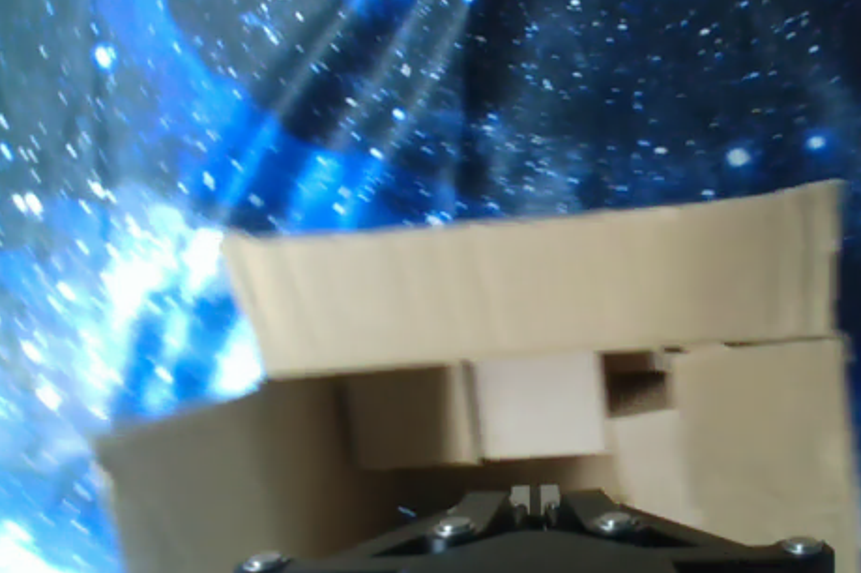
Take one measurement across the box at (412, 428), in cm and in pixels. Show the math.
True size ≈ 25.0 cm
Opposite edges: (97, 451), (846, 398)
Size in pixels = sqrt((846 - 97)^2 + (451 - 398)^2) = 751 px
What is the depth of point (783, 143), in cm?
41.3
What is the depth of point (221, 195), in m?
0.447
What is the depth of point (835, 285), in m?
0.418
